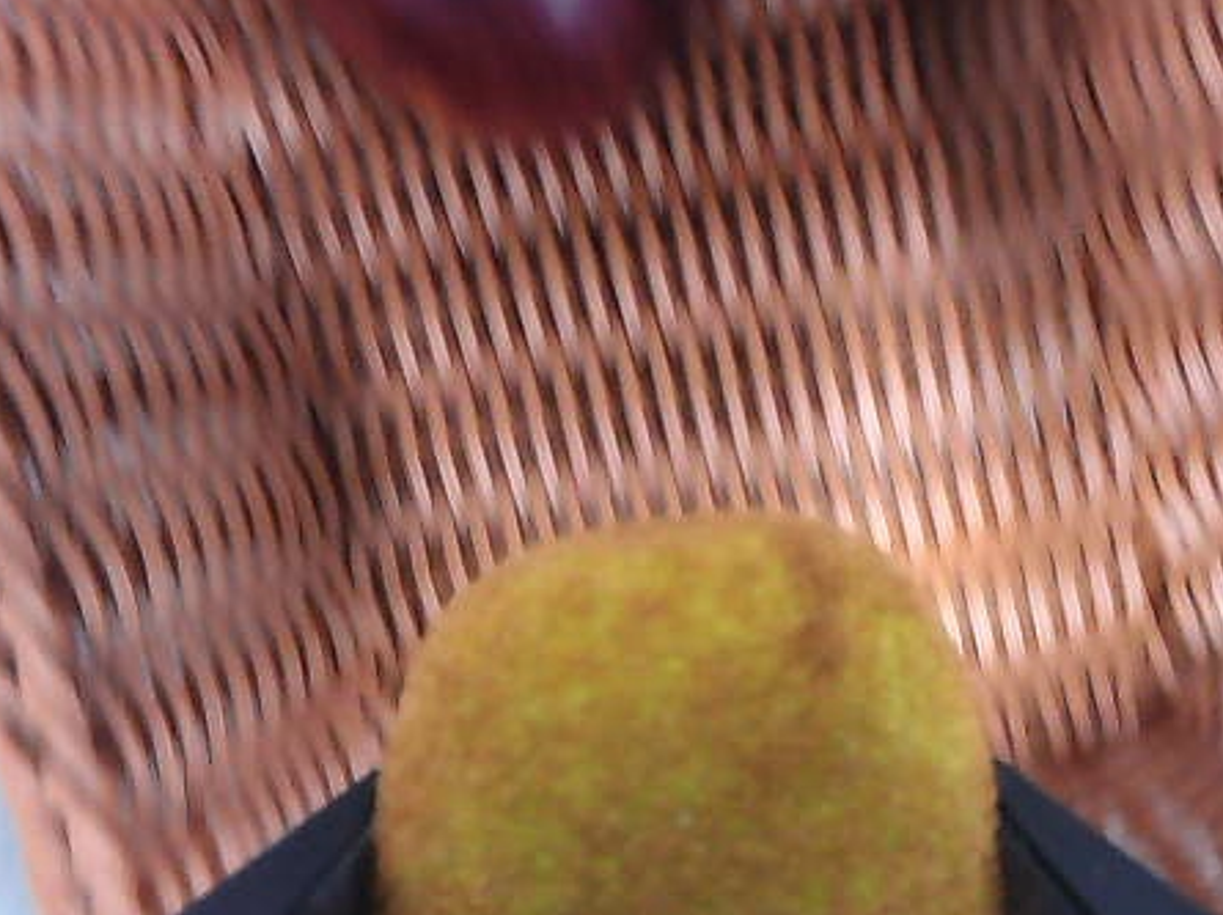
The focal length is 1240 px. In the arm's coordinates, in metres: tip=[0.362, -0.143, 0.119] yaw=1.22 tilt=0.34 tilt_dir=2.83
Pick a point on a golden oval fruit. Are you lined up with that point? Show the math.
Golden oval fruit: at (691, 836)
Spot straight below the gripper: (698, 801)
Error right in the picture ≈ 0.000 m
Error up in the picture ≈ 0.004 m
Picture right, in the arm's axes = (cos(yaw), sin(yaw)) = (cos(1.22), sin(1.22)) = (0.344, 0.939)
Picture up, in the arm's axes = (-sin(yaw), cos(yaw)) = (-0.939, 0.344)
Move = error right · picture right + error up · picture up = 0.000 · (0.344, 0.939) + 0.004 · (-0.939, 0.344) = (-0.004, 0.001) m
New position = tip + move = (0.362, -0.143) + (-0.004, 0.001) = (0.358, -0.142) m
Length of the move = √((-0.004)² + 0.001²) = 0.004 m
Lined up (within 0.02 m)? 0.004 < 0.02, so yes
